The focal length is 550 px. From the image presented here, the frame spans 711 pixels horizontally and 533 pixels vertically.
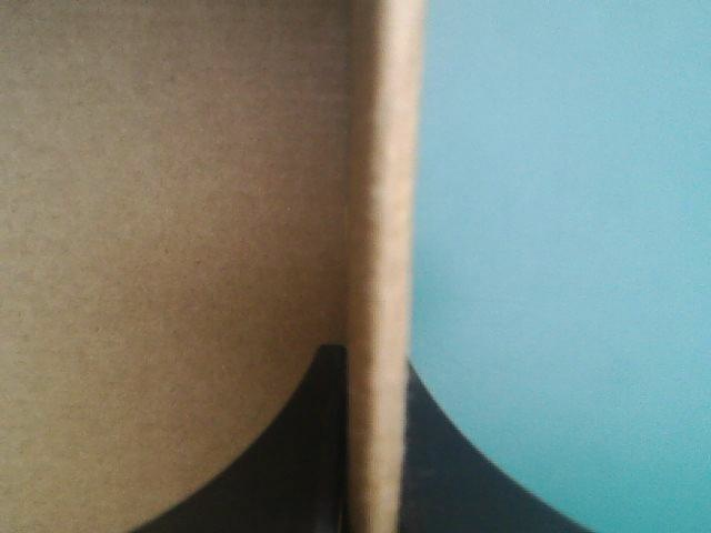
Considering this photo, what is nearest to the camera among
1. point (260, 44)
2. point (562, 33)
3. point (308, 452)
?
point (308, 452)

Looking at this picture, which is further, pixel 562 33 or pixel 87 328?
pixel 562 33

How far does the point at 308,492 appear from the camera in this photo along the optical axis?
6.7cm

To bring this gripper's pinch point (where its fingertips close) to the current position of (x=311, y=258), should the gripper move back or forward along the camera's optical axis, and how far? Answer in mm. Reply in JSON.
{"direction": "forward", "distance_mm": 27}

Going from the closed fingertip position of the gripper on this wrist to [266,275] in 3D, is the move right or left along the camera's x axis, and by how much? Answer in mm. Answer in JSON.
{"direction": "left", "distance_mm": 25}

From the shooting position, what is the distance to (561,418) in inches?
8.51

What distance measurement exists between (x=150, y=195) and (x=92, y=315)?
36mm

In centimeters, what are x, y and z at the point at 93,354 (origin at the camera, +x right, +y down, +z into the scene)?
(-7.0, 3.1, 14.8)

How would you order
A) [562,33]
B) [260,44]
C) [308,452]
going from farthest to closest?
1. [562,33]
2. [260,44]
3. [308,452]

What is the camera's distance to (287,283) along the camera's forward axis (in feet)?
0.490

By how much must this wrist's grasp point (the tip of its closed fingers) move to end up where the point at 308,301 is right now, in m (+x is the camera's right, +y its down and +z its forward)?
(-0.014, -0.015, 0.028)

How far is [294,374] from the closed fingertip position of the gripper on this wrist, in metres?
0.037

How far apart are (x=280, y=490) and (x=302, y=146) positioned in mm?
96

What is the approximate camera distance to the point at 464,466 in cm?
7.5

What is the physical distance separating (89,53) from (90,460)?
10.9cm

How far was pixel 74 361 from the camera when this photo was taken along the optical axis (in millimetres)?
148

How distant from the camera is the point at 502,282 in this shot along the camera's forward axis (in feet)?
0.689

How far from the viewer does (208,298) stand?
0.487 feet

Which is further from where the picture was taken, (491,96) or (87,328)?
(491,96)

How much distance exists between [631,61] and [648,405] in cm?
13.3

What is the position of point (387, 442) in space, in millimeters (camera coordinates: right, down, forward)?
(4, 26, 71)

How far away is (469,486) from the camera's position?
6.9cm

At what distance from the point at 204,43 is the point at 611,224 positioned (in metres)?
0.159

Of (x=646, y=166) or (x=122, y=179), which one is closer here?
(x=122, y=179)

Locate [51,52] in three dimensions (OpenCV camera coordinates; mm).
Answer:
(-75, -47, 138)

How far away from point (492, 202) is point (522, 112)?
35mm

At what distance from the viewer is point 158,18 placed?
0.455ft
